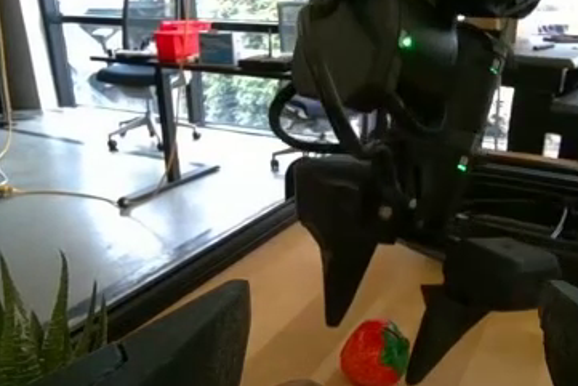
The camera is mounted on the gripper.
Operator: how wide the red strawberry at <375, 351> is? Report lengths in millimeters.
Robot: 45 millimeters
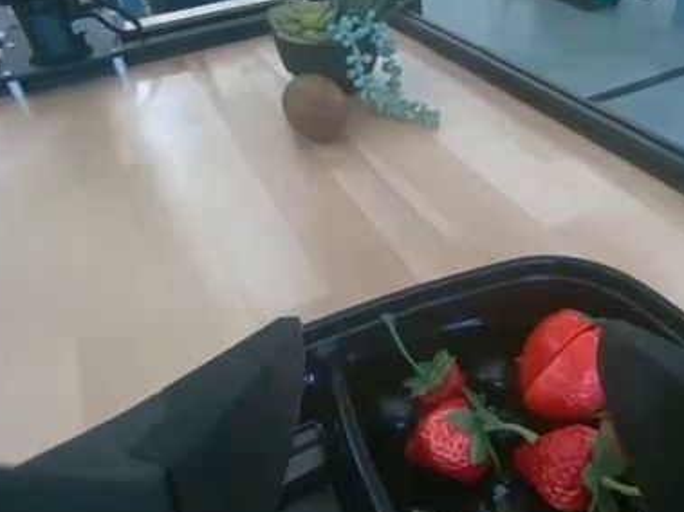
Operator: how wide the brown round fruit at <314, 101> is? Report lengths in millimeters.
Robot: 57 millimeters
